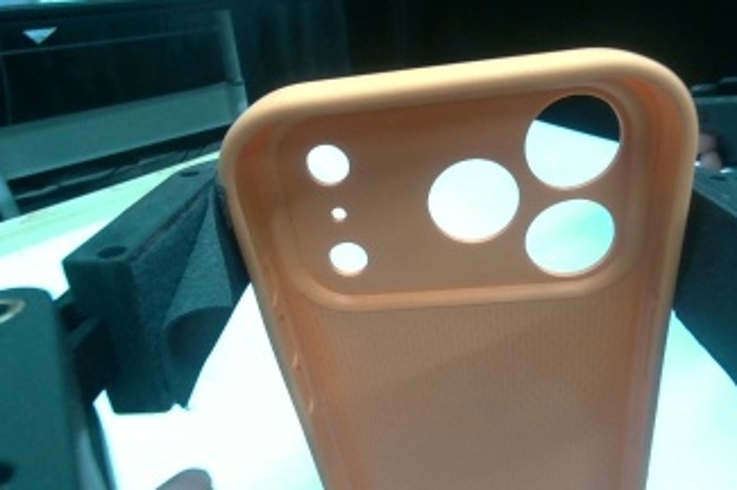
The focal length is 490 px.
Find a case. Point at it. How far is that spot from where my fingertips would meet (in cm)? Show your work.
Where the fingertips would meet: at (449, 196), depth ≈ 10.8 cm
Case: at (468, 320), depth ≈ 9.6 cm
Forward = object depth − fingertip depth = 9.6 − 10.8 = -1.2 cm
Right of the fingertips ≈ 0.3 cm
Down from the fingertips ≈ 2.5 cm
Straight-line distance = √(forward² + right² + down²) = √((-1.2)² + 0.3² + 2.5²) = 2.8 cm
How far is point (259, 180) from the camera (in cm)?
8.6
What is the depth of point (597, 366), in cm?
9.9
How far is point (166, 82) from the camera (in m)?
1.698
